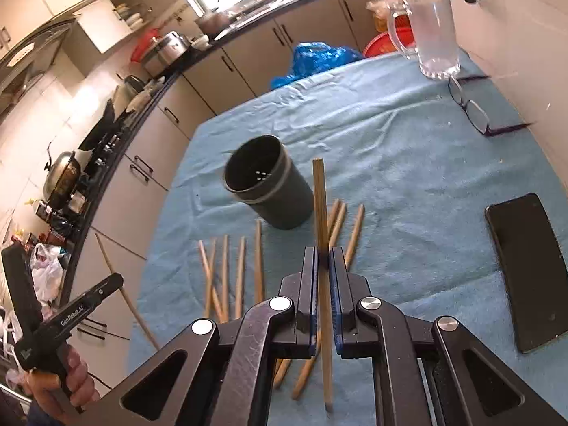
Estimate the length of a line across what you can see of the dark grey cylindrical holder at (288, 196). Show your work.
Physical span ~ 12.3 cm
Opposite edges: (241, 146), (295, 226)
Apparent span = sqrt((295 - 241)**2 + (226 - 146)**2) = 97 px
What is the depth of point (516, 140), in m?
0.258
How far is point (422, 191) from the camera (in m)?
0.281
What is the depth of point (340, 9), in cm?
109.6
